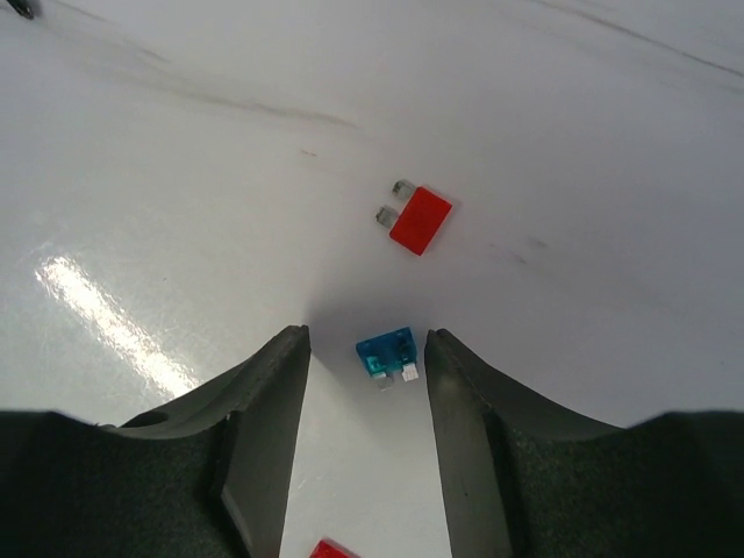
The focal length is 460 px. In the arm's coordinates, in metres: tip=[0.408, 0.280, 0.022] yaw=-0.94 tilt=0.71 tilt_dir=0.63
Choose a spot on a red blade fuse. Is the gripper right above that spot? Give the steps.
Red blade fuse: at (414, 227)
Going straight down, the gripper lands at: (358, 332)
Error right in the image ≈ 0.017 m
Error up in the image ≈ 0.036 m
Image right, in the arm's axes = (cos(yaw), sin(yaw)) = (cos(-0.94), sin(-0.94)) = (0.590, -0.808)
Image up, in the arm's axes = (-sin(yaw), cos(yaw)) = (0.808, 0.590)
Move = error right × image right + error up × image up = 0.017 × (0.590, -0.808) + 0.036 × (0.808, 0.590) = (0.039, 0.008) m
New position = tip + move = (0.408, 0.280) + (0.039, 0.008) = (0.447, 0.288) m
Length of the move = √(0.039² + 0.008²) = 0.040 m
Lined up (within 0.02 m)? 0.040 ≥ 0.02, so no
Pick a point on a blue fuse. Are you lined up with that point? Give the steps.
Blue fuse: at (386, 355)
Going straight down, the gripper lands at: (358, 332)
Error right in the image ≈ 0.009 m
Error up in the image ≈ -0.008 m
Image right, in the arm's axes = (cos(yaw), sin(yaw)) = (cos(-0.94), sin(-0.94)) = (0.590, -0.808)
Image up, in the arm's axes = (-sin(yaw), cos(yaw)) = (0.808, 0.590)
Move = error right × image right + error up × image up = 0.009 × (0.590, -0.808) + (-0.008) × (0.808, 0.590) = (-0.001, -0.012) m
New position = tip + move = (0.408, 0.280) + (-0.001, -0.012) = (0.407, 0.268) m
Length of the move = √((-0.001)² + (-0.012)²) = 0.012 m
Lined up (within 0.02 m)? 0.012 < 0.02, so yes
